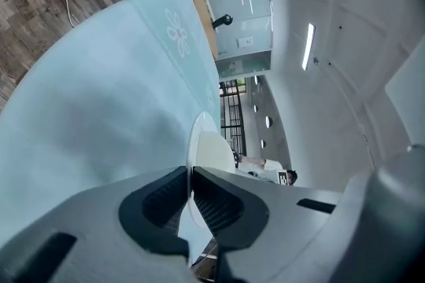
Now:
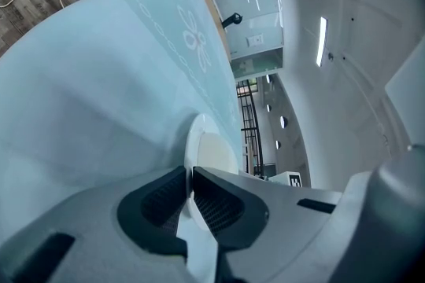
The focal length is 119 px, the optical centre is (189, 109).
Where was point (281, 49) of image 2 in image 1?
[269, 51]
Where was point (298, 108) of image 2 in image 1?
[283, 109]
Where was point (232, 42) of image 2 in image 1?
[223, 42]
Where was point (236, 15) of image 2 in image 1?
[227, 16]
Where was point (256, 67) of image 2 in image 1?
[245, 67]
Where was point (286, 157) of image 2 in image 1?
[271, 156]
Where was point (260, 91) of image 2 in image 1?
[248, 92]
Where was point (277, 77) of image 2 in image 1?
[264, 78]
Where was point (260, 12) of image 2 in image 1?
[252, 15]
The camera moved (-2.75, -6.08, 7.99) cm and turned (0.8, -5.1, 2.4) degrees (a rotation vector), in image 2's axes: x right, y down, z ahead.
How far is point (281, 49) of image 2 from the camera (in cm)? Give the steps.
Same point in image 1: (269, 51)
Lens distortion: too large to triangulate
Estimated depth ~ 294.6 cm
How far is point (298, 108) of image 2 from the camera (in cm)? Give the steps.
Same point in image 1: (283, 109)
Lens distortion: too large to triangulate
Estimated depth ~ 263.4 cm
